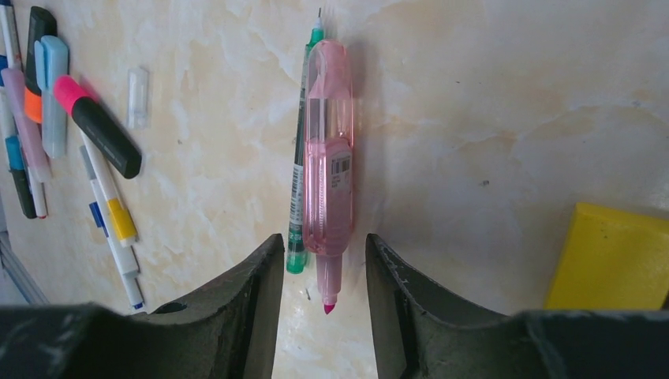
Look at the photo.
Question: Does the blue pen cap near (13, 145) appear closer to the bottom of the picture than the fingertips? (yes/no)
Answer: No.

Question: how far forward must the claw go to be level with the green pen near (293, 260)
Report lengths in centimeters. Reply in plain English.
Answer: The forward offset of the green pen near (293, 260) from the gripper's fingertips along the tool axis is 0.6 cm.

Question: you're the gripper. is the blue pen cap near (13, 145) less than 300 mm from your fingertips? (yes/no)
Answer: No

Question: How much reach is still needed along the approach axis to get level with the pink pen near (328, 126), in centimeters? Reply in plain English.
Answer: In the gripper's forward direction, the gap from the tips to the pink pen near (328, 126) measures 2.4 cm.

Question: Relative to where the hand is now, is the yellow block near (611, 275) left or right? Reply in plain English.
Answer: With respect to the fingers, the yellow block near (611, 275) is located on the right.

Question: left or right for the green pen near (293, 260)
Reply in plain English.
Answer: To line up with the green pen near (293, 260), the gripper must shift left.

